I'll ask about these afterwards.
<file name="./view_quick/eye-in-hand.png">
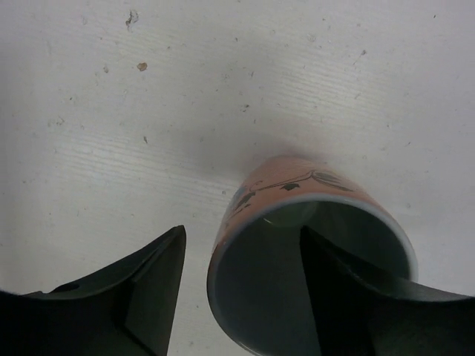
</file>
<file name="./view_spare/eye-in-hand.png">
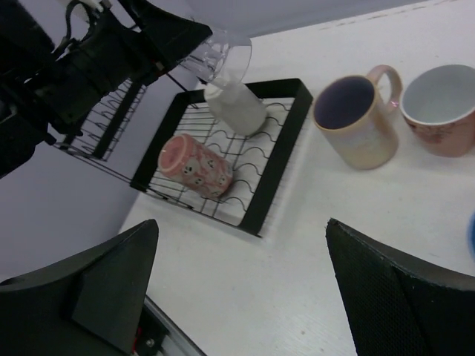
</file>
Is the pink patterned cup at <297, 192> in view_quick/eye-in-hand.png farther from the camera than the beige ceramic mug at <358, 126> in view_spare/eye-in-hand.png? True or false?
false
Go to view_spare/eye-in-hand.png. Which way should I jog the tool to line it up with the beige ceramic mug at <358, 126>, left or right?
right
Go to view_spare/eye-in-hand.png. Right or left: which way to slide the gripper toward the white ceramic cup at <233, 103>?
left
